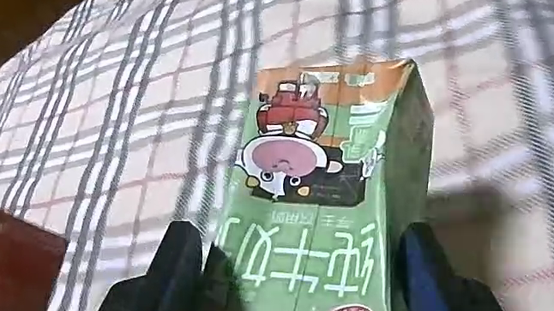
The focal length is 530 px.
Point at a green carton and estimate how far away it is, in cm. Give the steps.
Location: (329, 173)
Edges: (222, 212), (404, 227)
Size in pixels = √((404 - 222)² + (227 - 212)²) = 183 px
True size ≈ 4.4 cm
Depth = focal length · true size / size in pixels = 530 · 4.4 / 183 = 12.7 cm
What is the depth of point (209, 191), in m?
0.24
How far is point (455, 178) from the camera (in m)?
0.18
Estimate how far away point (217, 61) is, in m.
0.30
